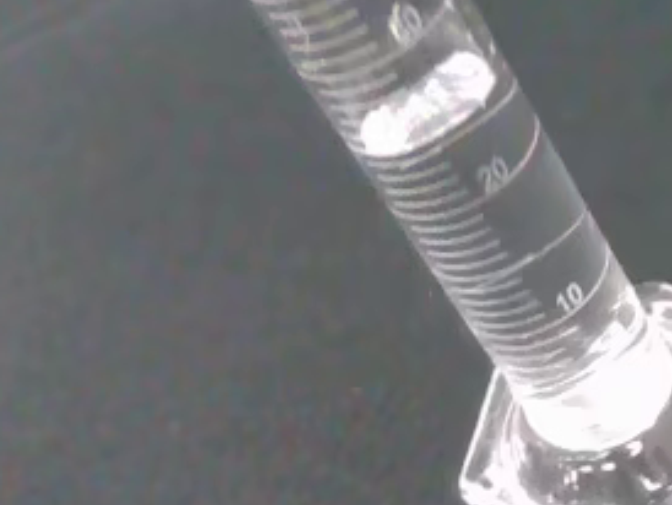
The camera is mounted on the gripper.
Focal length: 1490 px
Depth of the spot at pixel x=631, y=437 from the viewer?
~254 mm

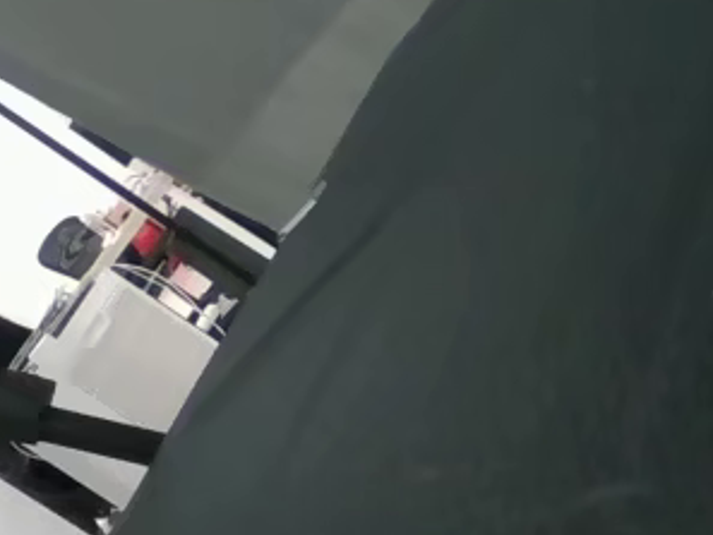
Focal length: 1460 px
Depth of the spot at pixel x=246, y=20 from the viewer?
~1978 mm

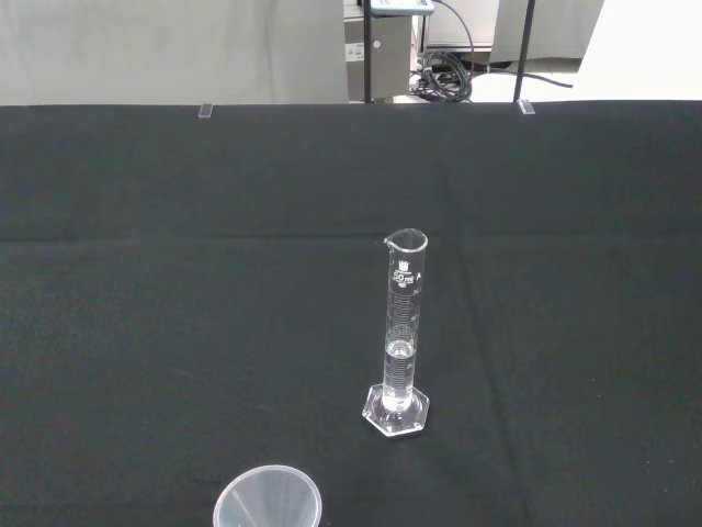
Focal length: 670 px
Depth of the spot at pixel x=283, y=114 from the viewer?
~1031 mm

